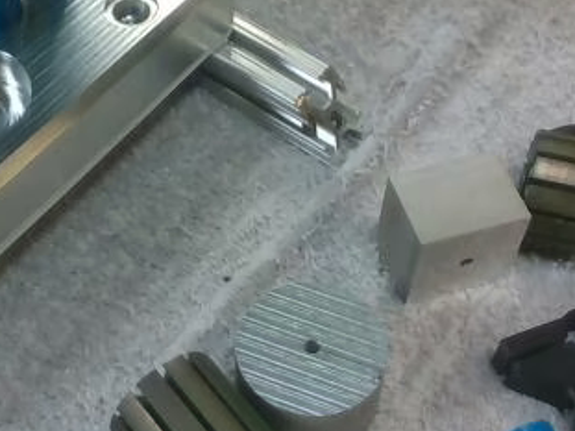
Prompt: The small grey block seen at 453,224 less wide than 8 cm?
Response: Yep.

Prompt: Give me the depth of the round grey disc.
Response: Roughly 35.0 cm.

